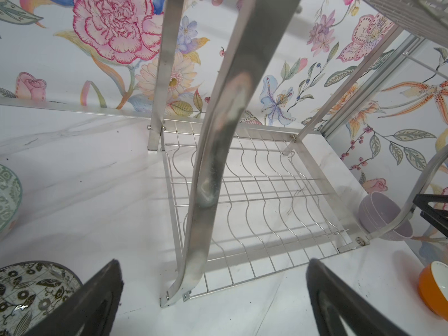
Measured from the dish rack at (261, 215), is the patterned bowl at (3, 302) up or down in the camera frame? down
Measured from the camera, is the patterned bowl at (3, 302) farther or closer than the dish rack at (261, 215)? closer
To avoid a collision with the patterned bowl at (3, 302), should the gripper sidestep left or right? right
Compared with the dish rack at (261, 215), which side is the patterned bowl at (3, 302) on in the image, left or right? left
